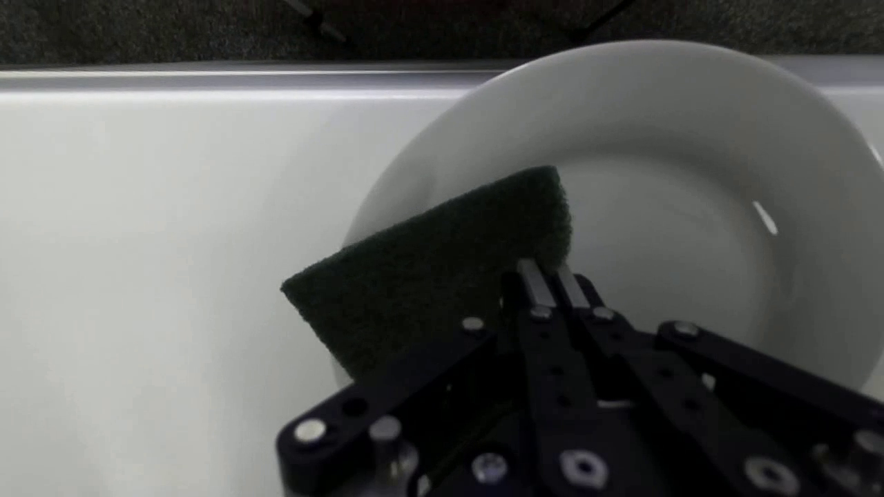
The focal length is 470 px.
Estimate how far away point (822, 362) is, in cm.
19.4
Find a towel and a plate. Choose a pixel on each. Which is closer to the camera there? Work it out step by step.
Towel: at (427, 270), depth ≈ 16.9 cm
Plate: at (677, 235), depth ≈ 20.3 cm
Compare the depths: 16.9 < 20.3
Closer to the camera: towel
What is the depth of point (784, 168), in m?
0.18
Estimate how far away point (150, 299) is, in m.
0.23
